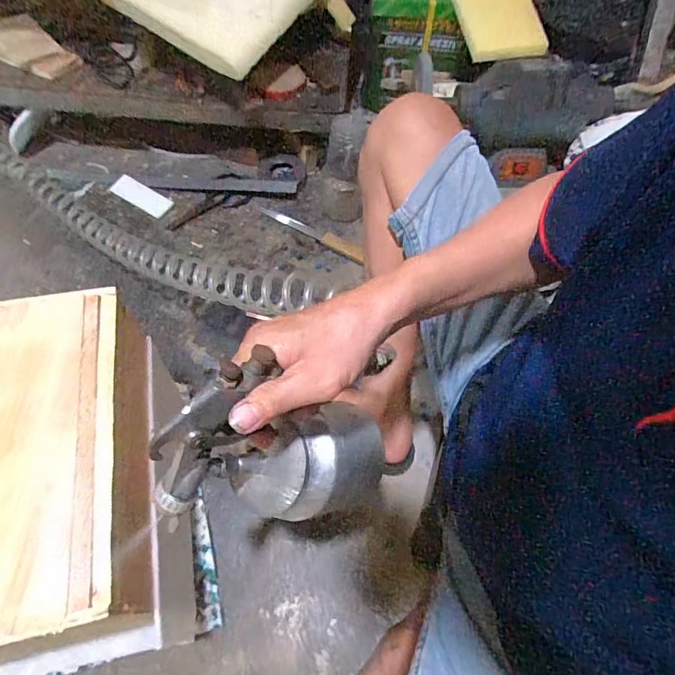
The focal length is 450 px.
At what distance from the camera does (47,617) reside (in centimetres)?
31.6

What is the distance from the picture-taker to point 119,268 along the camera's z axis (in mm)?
869

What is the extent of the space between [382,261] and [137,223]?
0.603 metres

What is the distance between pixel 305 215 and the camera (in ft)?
3.245

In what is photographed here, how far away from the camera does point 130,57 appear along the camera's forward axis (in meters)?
0.898

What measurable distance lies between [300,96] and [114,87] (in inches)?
14.59

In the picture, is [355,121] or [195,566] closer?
[195,566]

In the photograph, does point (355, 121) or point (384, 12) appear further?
point (384, 12)

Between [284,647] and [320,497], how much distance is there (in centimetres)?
36.2

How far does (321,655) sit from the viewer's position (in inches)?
22.87

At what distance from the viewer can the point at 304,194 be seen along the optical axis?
100.0 cm

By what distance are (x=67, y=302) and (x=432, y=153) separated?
0.418 metres

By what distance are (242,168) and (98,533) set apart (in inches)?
34.72

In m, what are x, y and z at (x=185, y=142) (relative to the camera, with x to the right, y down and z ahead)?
(-0.354, -0.456, 1.043)

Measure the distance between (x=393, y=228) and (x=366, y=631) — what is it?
52.2 cm

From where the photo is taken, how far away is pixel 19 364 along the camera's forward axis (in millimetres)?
414

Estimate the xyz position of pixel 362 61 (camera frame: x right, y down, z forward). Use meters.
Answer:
(0.057, -0.632, 1.026)

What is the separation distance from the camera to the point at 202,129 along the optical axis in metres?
0.961

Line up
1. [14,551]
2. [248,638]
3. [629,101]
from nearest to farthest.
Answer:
[14,551]
[248,638]
[629,101]

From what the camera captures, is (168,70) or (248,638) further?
(168,70)

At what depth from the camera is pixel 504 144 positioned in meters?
0.898

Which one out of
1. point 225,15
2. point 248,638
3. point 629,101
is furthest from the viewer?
point 629,101

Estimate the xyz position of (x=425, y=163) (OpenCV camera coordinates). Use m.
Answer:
(0.098, -0.195, 0.500)
